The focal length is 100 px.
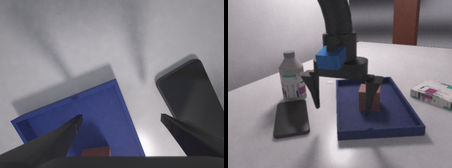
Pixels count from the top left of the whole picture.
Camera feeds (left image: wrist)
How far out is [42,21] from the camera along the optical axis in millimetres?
147

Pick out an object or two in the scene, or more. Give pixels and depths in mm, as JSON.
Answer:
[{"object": "phone", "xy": [192, 98], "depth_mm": 161}]

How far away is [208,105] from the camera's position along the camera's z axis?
163mm

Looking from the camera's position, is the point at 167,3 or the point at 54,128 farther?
the point at 54,128

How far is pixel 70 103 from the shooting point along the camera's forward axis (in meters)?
0.166

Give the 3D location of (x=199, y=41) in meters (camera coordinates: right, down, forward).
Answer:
(0.136, -0.066, 0.154)

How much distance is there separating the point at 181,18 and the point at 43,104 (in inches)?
10.24

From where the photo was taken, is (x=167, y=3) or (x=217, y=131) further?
(x=217, y=131)

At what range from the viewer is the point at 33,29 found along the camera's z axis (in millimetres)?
149

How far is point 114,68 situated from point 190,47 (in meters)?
0.125

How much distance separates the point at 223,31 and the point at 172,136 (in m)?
0.191

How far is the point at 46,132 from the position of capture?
0.174m

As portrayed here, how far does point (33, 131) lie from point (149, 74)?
0.727ft

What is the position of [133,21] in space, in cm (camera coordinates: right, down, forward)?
(3.3, -9.4, 14.8)

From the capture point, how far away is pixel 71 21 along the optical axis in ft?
0.484

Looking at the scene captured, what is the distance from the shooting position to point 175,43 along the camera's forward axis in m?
0.154

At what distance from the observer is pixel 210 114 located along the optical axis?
166mm
